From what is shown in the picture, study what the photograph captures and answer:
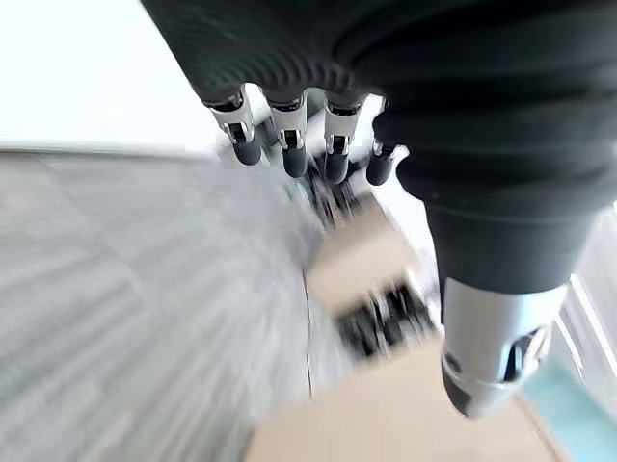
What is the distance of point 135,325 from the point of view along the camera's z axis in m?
0.848

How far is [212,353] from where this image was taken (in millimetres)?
1036

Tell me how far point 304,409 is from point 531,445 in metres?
0.540

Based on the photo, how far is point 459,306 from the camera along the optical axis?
0.256ft

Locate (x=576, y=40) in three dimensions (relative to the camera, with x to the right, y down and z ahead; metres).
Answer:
(0.035, -0.028, 0.040)

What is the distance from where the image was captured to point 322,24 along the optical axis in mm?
57

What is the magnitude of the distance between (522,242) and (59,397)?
85.8cm

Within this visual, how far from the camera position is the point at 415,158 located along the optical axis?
0.065 m

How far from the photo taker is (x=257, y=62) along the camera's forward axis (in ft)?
0.237

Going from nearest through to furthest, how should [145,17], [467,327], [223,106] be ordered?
[467,327], [223,106], [145,17]

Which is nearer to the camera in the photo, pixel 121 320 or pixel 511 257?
pixel 511 257

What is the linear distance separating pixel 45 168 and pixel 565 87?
121.3 cm

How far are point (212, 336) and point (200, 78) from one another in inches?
43.90

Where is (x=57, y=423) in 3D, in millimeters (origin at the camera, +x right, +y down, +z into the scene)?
(-512, 351, 595)

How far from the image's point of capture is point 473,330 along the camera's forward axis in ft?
0.257

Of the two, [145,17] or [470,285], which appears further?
[145,17]

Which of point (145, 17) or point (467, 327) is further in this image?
point (145, 17)

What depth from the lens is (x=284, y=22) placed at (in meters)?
0.060

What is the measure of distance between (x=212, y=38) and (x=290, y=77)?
0.019 metres

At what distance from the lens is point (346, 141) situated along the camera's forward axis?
0.153m

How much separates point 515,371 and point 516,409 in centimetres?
61.4

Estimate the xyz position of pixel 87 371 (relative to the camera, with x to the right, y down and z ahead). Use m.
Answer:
(-0.519, 0.284, 0.689)

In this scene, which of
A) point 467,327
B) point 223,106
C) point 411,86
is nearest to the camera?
point 411,86
